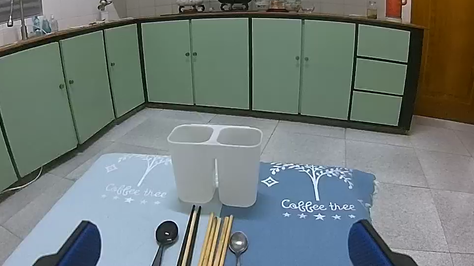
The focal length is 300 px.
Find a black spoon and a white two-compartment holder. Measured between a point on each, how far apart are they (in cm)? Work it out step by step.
Black spoon: pixel (168, 230), depth ~ 44.7 cm
White two-compartment holder: pixel (198, 146), depth ~ 46.8 cm
Gap across the image ~ 13.9 cm
Depth gap = 46.8 - 44.7 = 2.1 cm
Straight-line distance = sqrt(gap across the image**2 + depth gap**2) = sqrt(13.9**2 + 2.1**2) = 14.1 cm
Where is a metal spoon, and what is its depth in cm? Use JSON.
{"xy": [238, 243], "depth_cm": 42.5}
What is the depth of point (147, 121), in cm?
227.0
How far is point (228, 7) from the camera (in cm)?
223.9
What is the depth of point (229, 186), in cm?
49.6
